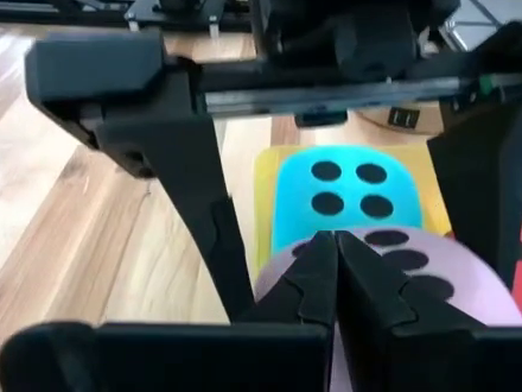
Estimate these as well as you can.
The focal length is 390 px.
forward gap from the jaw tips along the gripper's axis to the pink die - 0.006 metres
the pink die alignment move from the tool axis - Right 0.036 metres; down 0.012 metres
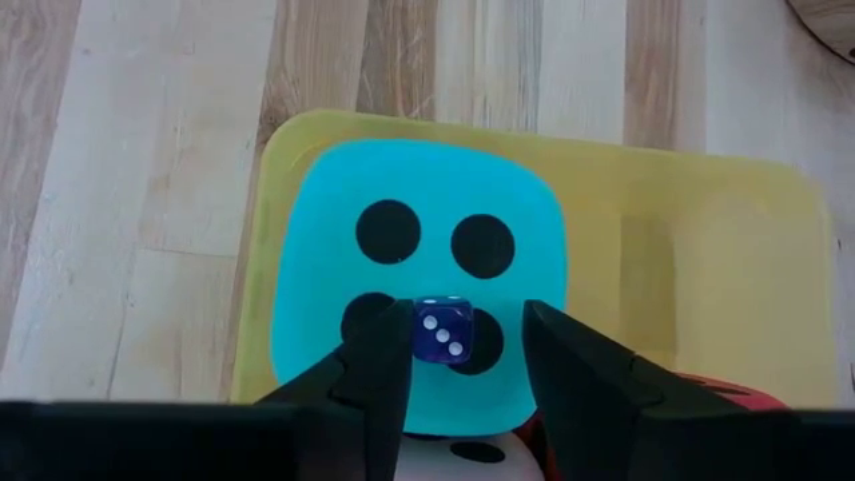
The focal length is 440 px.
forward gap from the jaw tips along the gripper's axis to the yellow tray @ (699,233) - 0.103 metres
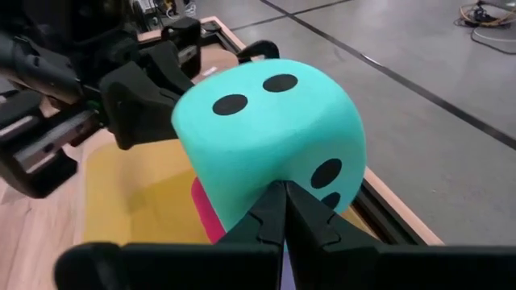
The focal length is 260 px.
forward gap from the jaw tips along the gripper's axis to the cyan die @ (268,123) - 0.005 metres
